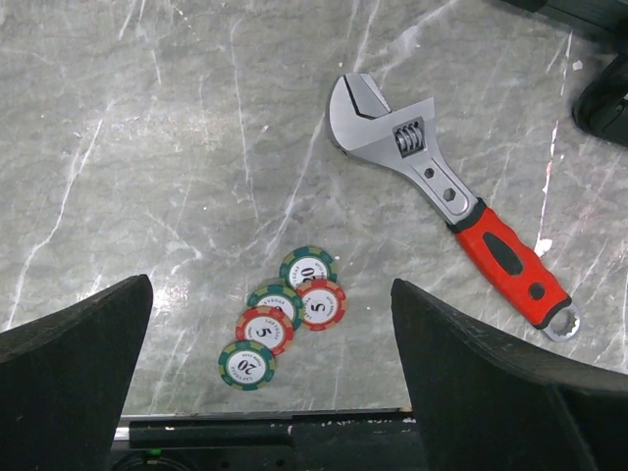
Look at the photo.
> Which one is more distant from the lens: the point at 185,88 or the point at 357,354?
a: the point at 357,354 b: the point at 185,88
a
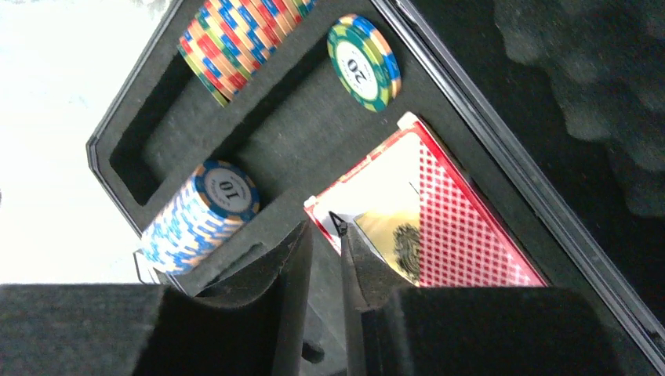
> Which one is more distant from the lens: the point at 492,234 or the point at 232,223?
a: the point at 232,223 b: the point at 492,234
a
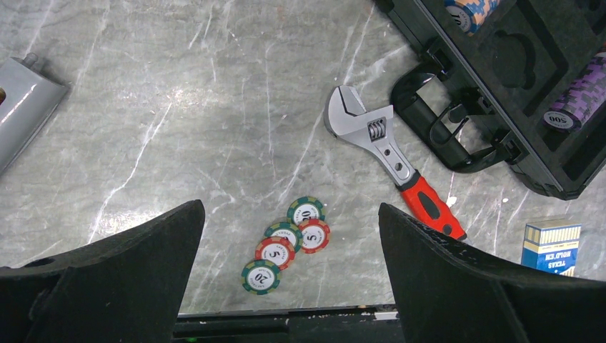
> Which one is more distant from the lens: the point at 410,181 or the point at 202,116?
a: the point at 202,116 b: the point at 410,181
b
